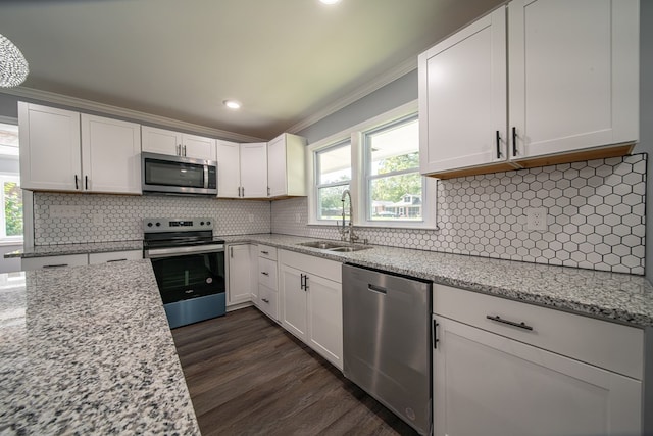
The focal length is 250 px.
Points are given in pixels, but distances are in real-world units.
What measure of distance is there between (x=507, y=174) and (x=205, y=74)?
251 cm

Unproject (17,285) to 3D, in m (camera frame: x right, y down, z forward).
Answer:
(-1.24, 0.27, 1.01)

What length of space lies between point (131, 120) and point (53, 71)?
2.77 feet

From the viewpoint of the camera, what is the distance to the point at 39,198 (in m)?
2.51

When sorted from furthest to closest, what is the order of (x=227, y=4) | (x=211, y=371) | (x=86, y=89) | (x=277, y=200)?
(x=277, y=200) → (x=86, y=89) → (x=211, y=371) → (x=227, y=4)

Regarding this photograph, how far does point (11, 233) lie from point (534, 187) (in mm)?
7774

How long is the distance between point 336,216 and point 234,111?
176 cm

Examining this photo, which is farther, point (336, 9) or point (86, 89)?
point (86, 89)

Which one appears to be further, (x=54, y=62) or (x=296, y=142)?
(x=296, y=142)

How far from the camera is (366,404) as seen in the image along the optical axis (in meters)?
1.61

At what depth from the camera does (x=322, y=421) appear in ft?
4.88

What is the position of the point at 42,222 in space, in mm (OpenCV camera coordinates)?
(-2860, 41, 2518)

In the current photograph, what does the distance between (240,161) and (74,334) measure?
123 inches

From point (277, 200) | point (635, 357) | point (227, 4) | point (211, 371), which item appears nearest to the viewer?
point (635, 357)

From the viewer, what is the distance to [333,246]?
2.67 metres

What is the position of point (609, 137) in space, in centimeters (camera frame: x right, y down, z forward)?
(117, -33, 103)

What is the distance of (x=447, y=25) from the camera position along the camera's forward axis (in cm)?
170

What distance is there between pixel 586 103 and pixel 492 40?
0.56 metres

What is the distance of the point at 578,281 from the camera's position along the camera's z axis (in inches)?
42.8

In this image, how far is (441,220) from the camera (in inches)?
73.8

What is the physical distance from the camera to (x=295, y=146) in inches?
127

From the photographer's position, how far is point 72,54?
194cm

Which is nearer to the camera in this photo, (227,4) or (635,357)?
(635,357)
